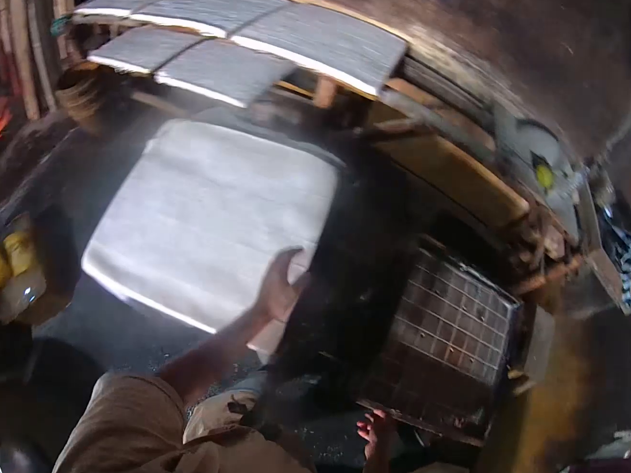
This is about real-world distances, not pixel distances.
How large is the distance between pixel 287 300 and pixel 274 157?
39.6cm

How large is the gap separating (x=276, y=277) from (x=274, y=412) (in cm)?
102.7

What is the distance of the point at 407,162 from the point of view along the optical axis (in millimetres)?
1567

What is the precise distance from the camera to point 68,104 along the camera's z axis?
3.657ft

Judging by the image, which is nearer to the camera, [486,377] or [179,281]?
[179,281]

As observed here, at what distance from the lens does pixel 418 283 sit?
2.954 feet

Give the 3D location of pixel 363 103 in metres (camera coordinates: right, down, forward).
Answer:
(0.264, -0.691, 1.424)

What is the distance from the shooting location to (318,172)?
742 mm

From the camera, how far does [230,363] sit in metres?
0.412

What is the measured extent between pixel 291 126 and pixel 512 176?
91.8 cm

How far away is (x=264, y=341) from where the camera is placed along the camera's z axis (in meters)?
0.561

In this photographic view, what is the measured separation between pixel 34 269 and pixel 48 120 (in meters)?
1.392

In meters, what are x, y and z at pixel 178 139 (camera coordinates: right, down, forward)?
(-0.352, -0.259, 0.690)

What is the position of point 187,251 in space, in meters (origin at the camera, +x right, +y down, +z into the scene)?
(-0.288, 0.032, 0.627)

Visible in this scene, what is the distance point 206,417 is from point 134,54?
1.553 m

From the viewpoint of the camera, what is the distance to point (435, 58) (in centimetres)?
103.5

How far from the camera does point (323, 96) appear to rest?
3.113ft

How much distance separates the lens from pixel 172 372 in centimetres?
33.1

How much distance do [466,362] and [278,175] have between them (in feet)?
2.762
